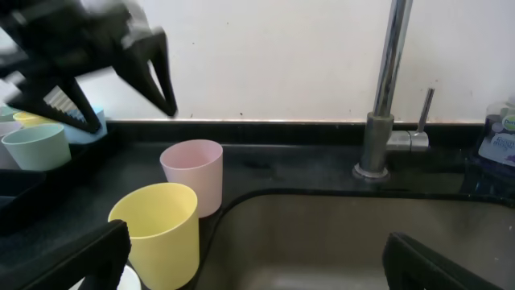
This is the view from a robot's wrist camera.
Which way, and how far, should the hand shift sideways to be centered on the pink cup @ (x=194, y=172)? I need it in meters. left by 0.085 m
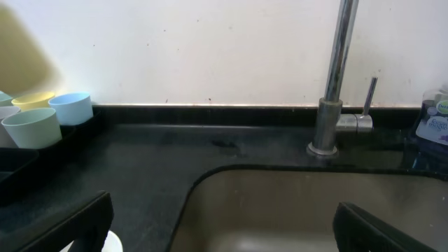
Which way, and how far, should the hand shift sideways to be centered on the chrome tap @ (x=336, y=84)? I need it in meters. right by 0.173 m
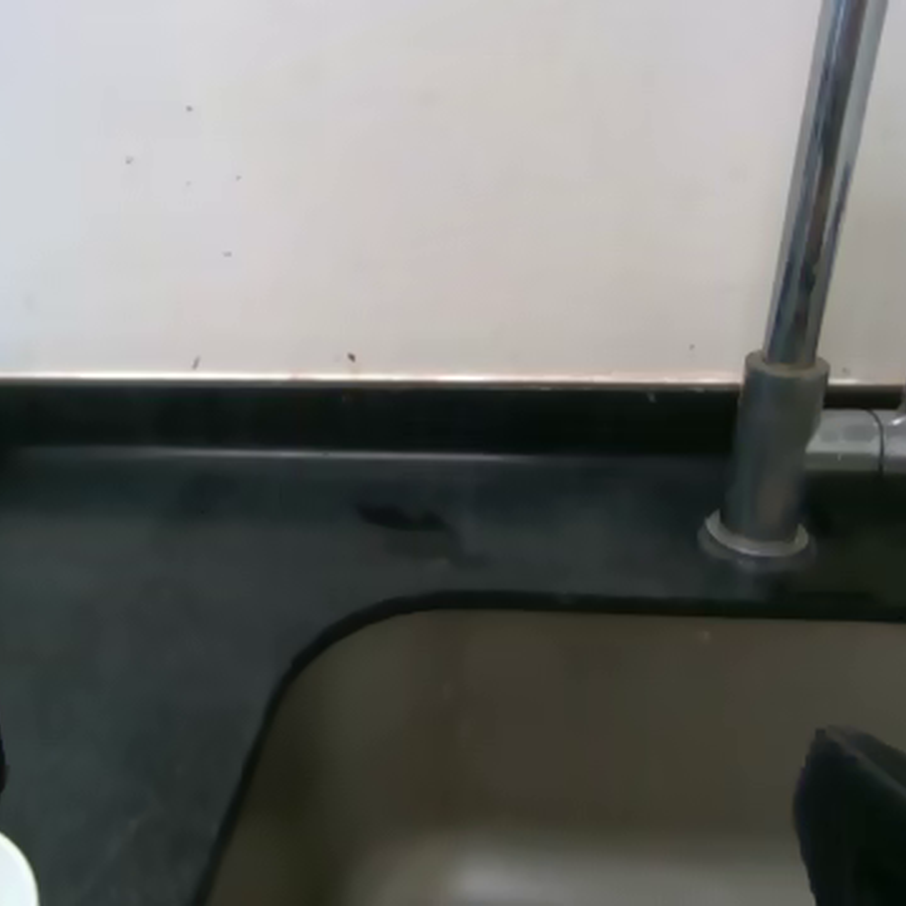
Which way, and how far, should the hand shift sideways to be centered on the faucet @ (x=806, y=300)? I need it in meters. right by 0.172 m
